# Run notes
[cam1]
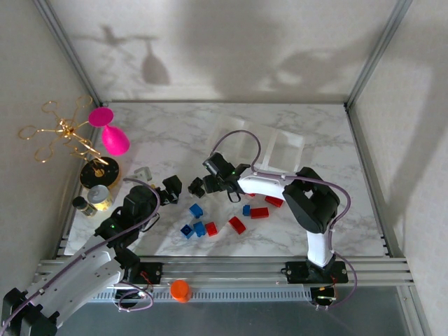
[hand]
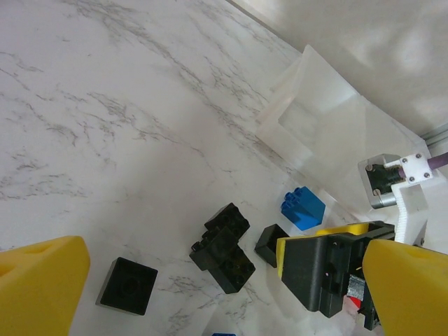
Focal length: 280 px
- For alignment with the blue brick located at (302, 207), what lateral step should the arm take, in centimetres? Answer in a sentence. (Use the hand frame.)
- The horizontal offset in the image from the tool tip to the blue brick located at (302, 207) is 8.8 cm right.
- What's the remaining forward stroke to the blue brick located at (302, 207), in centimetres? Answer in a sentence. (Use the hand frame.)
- Ignoring sideways offset, the blue brick located at (302, 207) is ahead of the fingertips along the tool axis by 18.8 cm.
